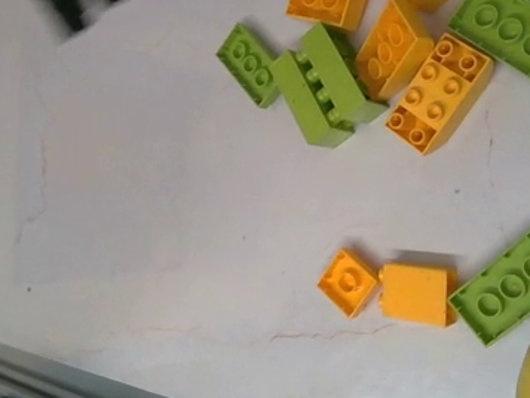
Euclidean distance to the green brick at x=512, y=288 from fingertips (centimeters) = 25.9
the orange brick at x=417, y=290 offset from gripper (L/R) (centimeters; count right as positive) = +10.1
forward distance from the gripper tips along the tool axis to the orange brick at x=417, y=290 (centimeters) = 19.3
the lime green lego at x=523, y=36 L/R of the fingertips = right
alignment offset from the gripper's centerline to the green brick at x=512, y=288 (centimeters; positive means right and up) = +14.3, -12.7
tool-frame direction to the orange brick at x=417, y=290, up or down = down
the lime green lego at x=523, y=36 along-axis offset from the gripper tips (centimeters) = 23.9
